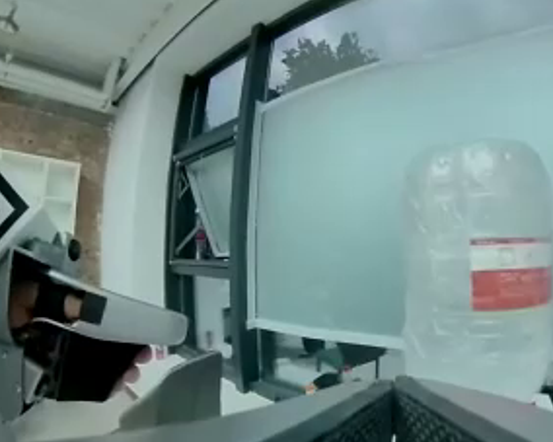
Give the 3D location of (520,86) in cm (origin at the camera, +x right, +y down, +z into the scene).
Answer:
(77.6, -48.3, 70.7)

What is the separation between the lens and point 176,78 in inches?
95.92

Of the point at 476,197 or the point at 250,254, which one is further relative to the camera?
the point at 250,254

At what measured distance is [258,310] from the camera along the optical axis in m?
1.624

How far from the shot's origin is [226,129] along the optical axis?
1830mm

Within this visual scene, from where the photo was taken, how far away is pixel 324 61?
4.667 ft

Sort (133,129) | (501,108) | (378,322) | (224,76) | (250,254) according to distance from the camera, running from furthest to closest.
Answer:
1. (133,129)
2. (224,76)
3. (250,254)
4. (378,322)
5. (501,108)

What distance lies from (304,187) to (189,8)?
151.6cm

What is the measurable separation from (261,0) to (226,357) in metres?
2.228

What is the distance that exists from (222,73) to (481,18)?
1.861 meters

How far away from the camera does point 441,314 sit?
0.326 m

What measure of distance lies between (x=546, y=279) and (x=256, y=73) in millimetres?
1815

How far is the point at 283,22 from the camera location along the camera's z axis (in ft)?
5.432

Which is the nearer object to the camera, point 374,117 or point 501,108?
point 501,108

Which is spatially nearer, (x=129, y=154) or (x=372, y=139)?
(x=372, y=139)

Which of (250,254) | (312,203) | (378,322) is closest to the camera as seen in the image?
(378,322)

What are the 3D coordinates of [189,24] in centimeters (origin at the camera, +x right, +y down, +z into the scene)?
(-65.6, -128.7, 187.7)

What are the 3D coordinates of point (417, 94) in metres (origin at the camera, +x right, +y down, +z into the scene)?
(0.517, -0.510, 1.005)

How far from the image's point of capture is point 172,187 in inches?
93.77

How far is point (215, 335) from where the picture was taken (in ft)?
6.957

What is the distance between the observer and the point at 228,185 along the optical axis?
200.2 centimetres

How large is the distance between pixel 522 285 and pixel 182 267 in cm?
217.8

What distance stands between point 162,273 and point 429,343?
2264mm
